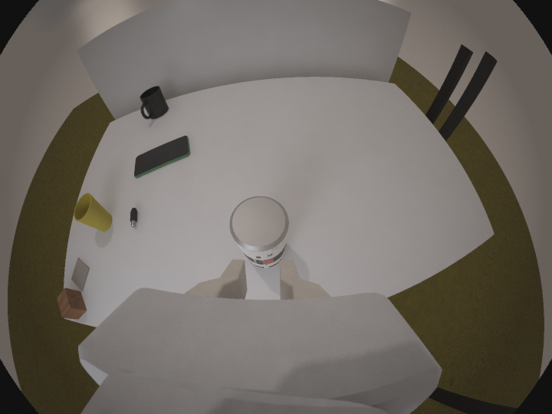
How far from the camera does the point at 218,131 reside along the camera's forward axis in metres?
0.450

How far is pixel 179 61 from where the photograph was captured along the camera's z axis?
0.477m

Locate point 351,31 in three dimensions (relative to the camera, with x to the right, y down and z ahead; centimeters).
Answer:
(26.8, -62.4, 45.8)

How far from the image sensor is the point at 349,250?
31.6cm

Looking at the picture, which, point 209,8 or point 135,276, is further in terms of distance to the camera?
point 209,8

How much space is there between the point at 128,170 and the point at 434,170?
812mm

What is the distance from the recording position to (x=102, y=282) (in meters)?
0.276

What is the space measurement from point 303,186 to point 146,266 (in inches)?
13.45

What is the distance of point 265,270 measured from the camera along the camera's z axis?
30.3 centimetres

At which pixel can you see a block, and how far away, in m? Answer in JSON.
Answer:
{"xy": [77, 301], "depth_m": 0.230}

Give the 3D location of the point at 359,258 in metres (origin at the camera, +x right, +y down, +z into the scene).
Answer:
(0.145, 0.089, 0.308)

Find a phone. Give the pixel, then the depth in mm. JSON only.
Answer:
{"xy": [162, 156], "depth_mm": 409}

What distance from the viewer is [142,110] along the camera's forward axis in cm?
43.0

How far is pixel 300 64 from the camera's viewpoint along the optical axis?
582mm

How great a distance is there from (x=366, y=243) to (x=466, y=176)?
46.6cm

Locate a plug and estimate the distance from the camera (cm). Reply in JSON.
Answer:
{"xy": [133, 217], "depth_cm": 33.0}

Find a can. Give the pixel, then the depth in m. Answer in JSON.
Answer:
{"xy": [261, 230], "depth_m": 0.205}

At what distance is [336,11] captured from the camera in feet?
1.278

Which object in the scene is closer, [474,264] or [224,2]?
[224,2]

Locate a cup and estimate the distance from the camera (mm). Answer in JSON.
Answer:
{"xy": [93, 213], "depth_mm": 277}

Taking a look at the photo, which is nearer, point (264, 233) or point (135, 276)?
point (264, 233)

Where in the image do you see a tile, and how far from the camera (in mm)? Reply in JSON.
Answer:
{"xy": [80, 274], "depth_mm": 274}

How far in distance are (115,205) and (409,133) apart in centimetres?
81.9
